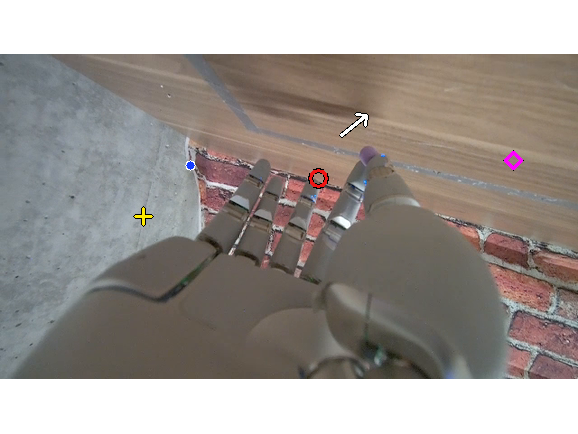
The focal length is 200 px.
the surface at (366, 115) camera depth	6.2in
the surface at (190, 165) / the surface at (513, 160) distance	21.5in
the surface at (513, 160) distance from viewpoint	6.2in
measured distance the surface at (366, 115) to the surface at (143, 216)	17.3in
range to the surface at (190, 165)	19.3in
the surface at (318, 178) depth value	18.3in
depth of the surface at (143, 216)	15.9in
